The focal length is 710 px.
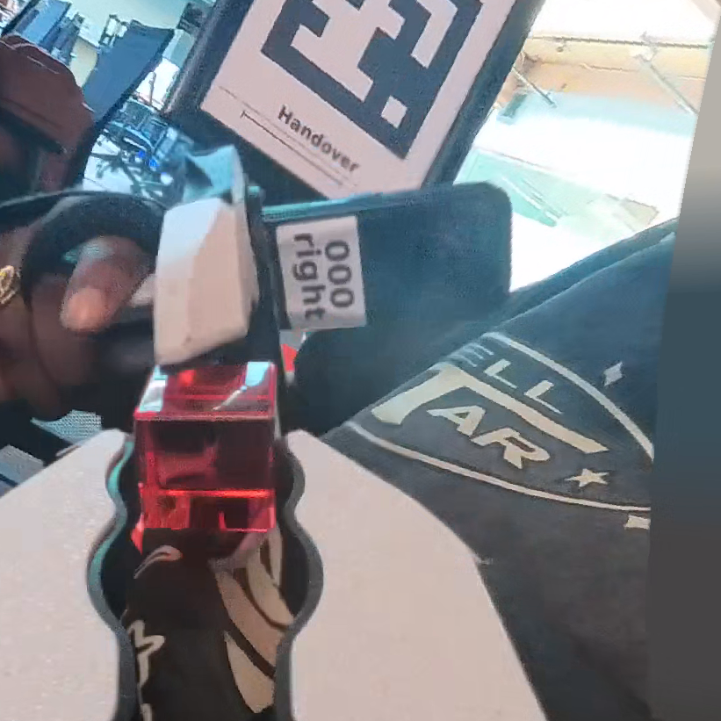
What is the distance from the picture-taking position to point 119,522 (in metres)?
0.093

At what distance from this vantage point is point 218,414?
118mm

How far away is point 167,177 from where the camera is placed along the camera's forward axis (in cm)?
370.4

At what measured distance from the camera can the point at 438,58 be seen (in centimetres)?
68.8

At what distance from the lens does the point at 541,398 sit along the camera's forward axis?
0.849 feet

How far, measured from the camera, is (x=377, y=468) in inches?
9.92

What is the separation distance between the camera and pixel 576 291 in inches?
11.77

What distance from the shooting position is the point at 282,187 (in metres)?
0.620

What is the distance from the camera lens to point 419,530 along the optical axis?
100 millimetres
